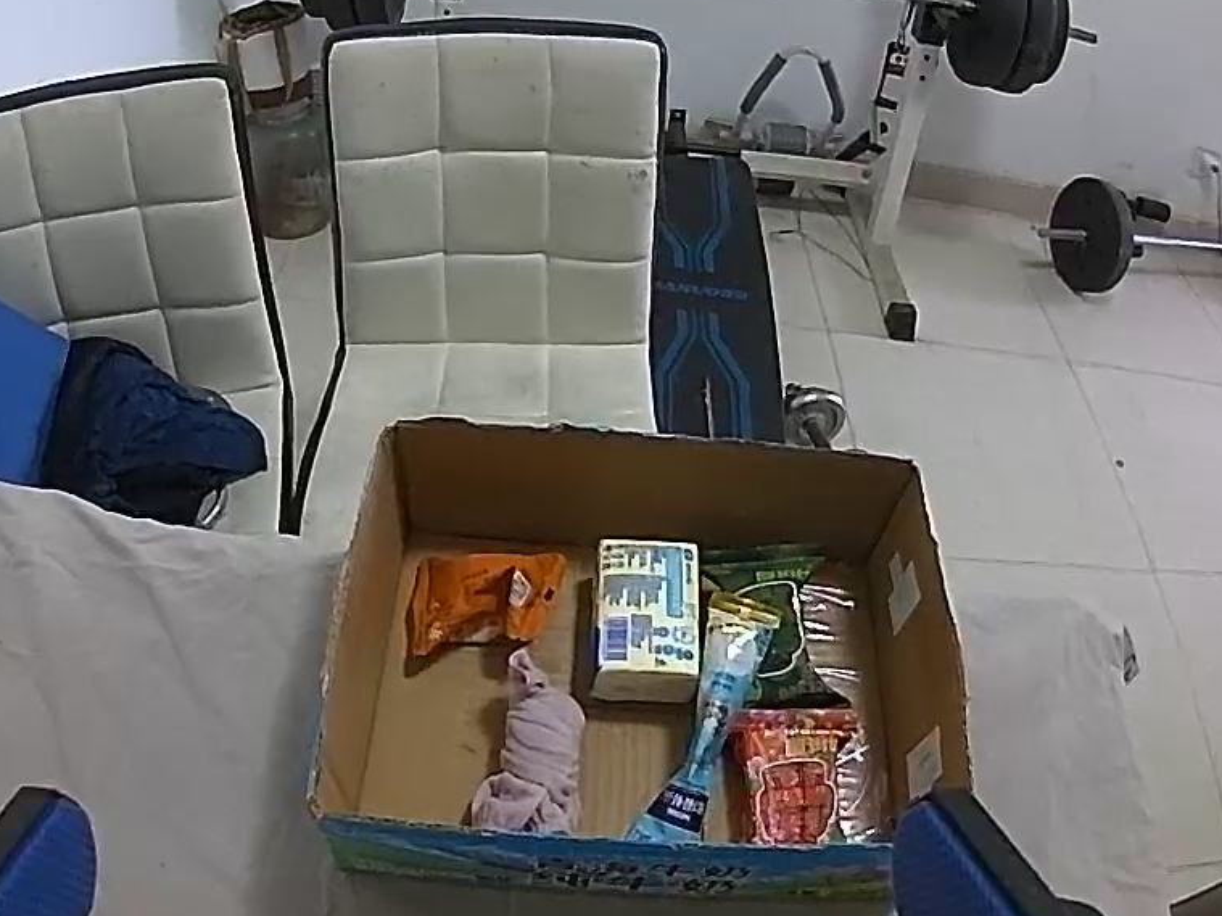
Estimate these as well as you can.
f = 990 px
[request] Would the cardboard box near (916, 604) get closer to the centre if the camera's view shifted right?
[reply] Yes
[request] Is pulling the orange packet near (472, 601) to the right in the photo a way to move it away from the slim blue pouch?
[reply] No
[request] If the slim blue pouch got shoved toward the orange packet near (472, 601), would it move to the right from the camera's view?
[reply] No
